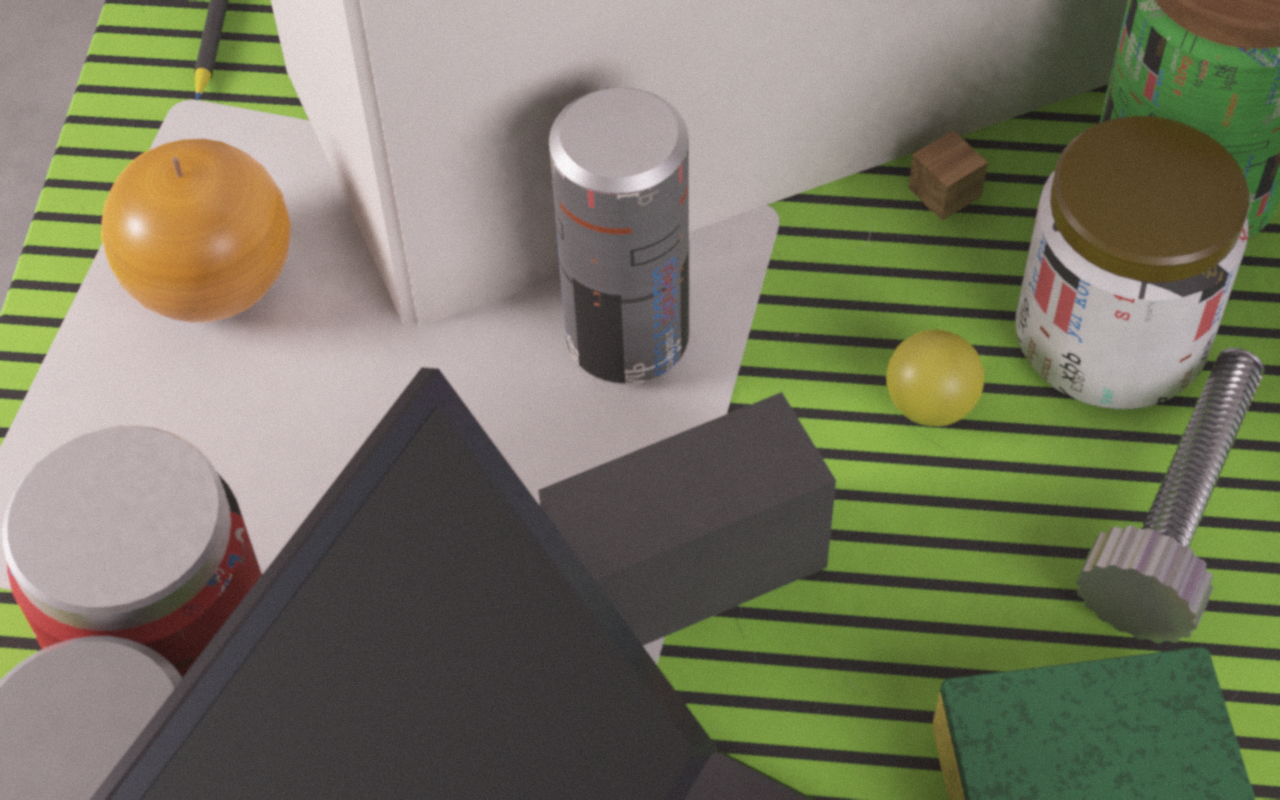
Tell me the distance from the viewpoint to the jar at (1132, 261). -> around 82 centimeters
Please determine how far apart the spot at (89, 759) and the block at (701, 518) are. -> around 24 centimeters
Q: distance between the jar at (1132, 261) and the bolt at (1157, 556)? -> around 11 centimeters
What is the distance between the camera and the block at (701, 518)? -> around 79 centimeters
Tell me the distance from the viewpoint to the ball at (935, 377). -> around 86 centimeters
